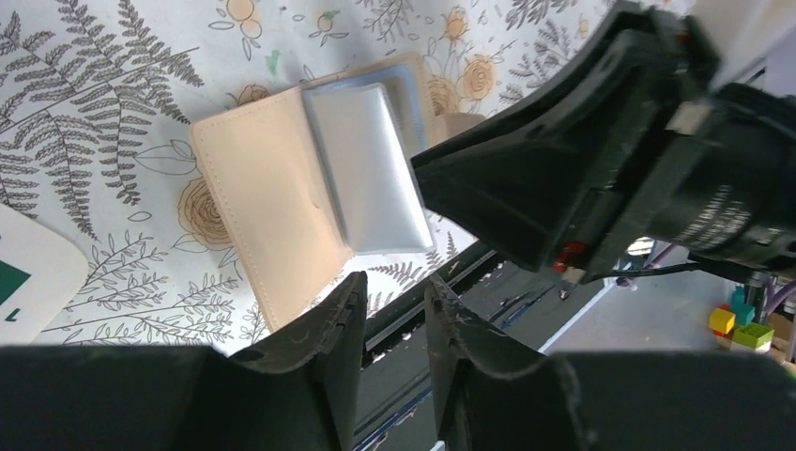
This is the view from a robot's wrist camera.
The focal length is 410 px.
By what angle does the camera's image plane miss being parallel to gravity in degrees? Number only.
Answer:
54
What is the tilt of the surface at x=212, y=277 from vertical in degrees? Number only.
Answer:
90
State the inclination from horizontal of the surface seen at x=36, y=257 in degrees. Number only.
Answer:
2
